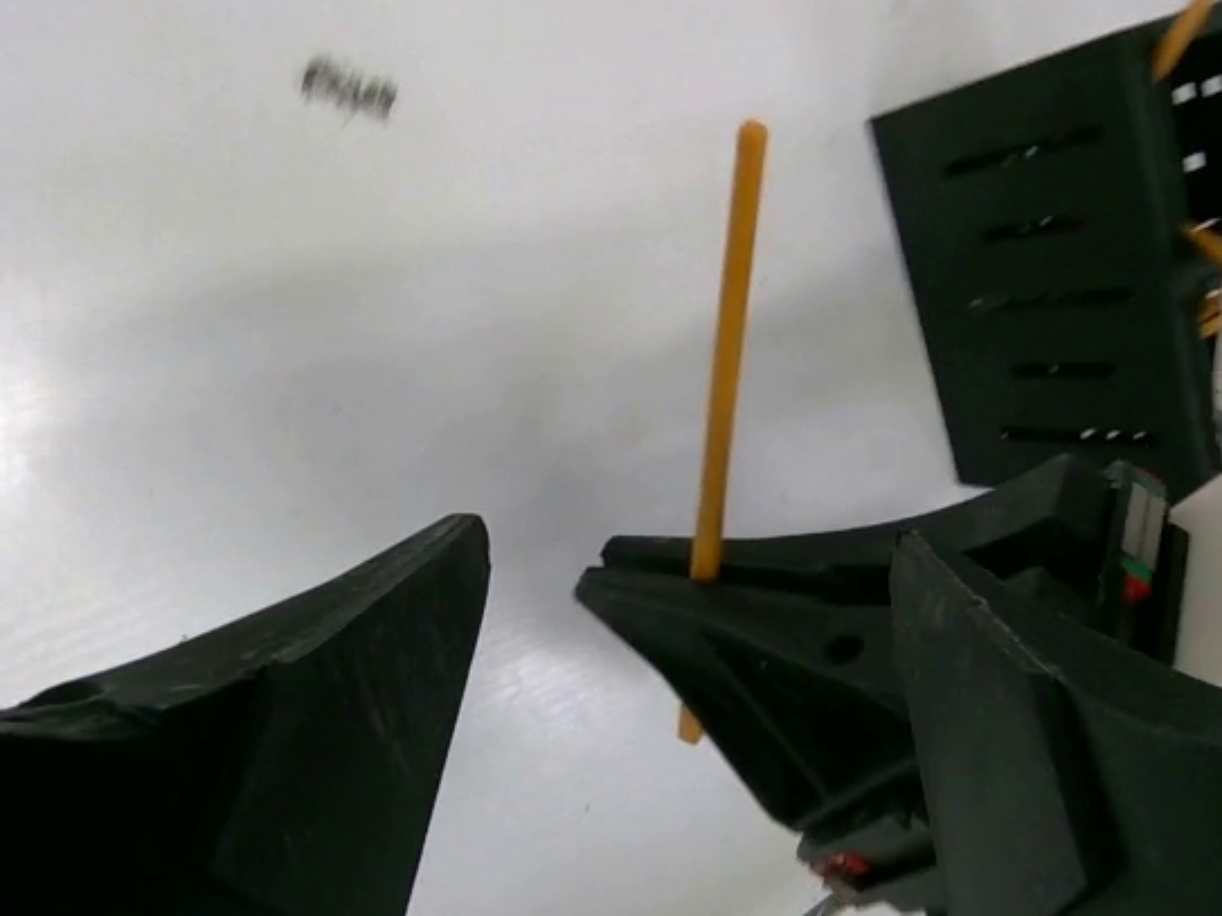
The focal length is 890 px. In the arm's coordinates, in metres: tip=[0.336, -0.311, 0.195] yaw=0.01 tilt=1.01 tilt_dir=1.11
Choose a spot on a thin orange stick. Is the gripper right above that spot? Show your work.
Thin orange stick: at (1187, 23)
Spot straight below the gripper: (391, 480)
Offset right in the image ≈ 0.226 m
Offset up in the image ≈ 0.159 m
Image right, in the arm's axes = (cos(yaw), sin(yaw)) = (cos(0.01), sin(0.01)) = (1.000, 0.010)
Image up, in the arm's axes = (-sin(yaw), cos(yaw)) = (-0.010, 1.000)
Move = offset right * image right + offset up * image up = 0.226 * (1.000, 0.010) + 0.159 * (-0.010, 1.000) = (0.224, 0.161) m
New position = tip + move = (0.336, -0.311) + (0.224, 0.161) = (0.560, -0.150) m
Distance to move = sqrt(0.224^2 + 0.161^2) = 0.276 m
Lined up (within 0.02 m)? 0.276 >= 0.02, so no
